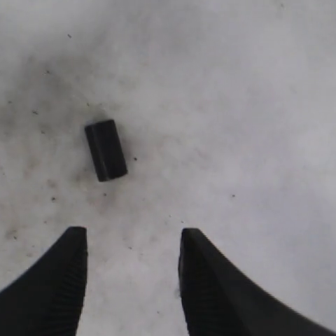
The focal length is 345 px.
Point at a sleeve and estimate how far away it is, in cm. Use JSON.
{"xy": [105, 150], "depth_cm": 19.7}
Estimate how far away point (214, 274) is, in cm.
8.5
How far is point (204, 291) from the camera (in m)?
0.088
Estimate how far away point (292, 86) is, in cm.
24.4
